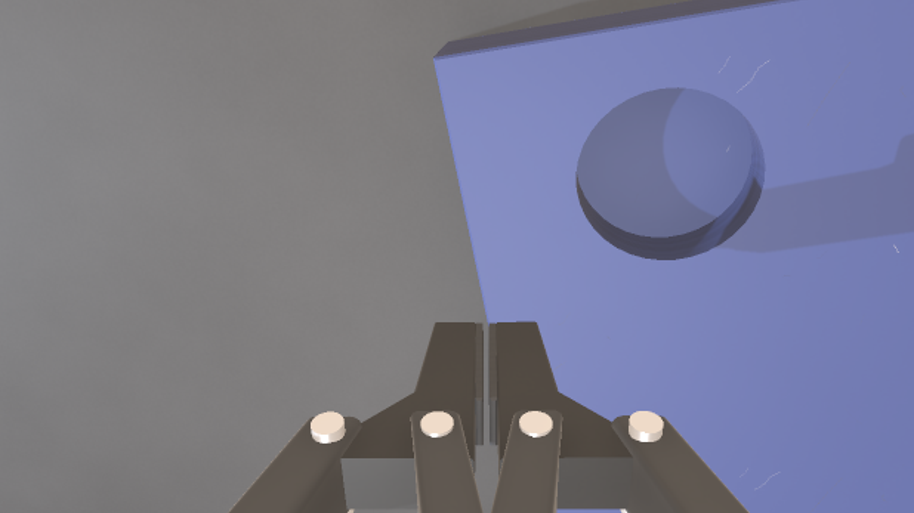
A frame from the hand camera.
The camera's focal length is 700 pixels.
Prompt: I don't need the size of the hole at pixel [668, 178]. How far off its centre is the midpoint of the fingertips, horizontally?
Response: Approximately 4.0 cm.

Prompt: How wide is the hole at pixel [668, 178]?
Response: Approximately 3.6 cm.

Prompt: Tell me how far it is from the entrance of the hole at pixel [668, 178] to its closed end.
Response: Approximately 1.1 cm.

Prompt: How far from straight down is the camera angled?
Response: Approximately 28 degrees.

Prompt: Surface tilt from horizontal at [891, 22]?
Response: Approximately 0 degrees.

